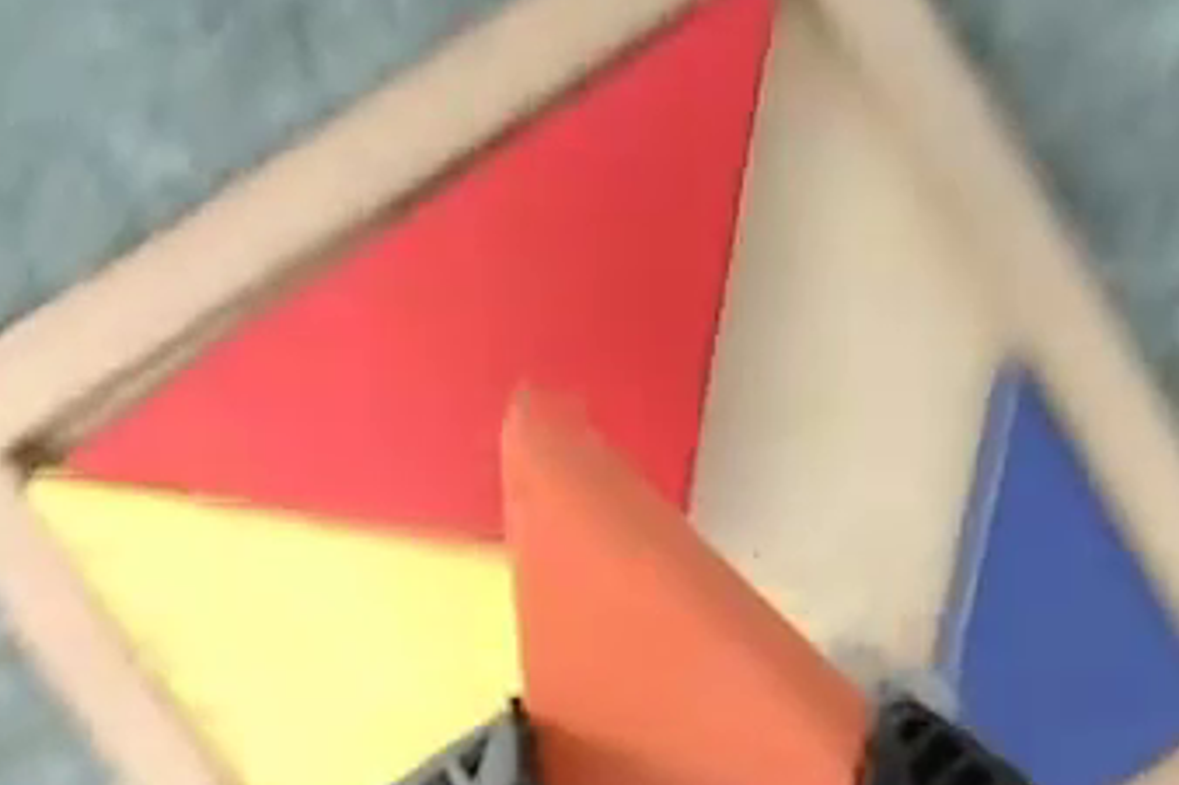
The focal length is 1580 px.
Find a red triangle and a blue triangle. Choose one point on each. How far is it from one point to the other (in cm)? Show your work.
Red triangle: at (479, 315), depth ≈ 15.3 cm
Blue triangle: at (1048, 612), depth ≈ 16.4 cm
Offset in the image plane ≈ 6.4 cm
Depth offset = 16.4 - 15.3 = 1.1 cm
Distance = √(offset in the image plane² + depth offset²) = √(6.4² + 1.1²) = 6.5 cm
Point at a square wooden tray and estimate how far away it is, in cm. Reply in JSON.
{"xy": [845, 385], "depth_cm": 15.7}
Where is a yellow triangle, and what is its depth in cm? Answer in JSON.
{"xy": [280, 668], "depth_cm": 15.9}
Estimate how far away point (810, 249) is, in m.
0.154
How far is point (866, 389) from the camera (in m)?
0.158
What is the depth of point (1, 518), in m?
0.155
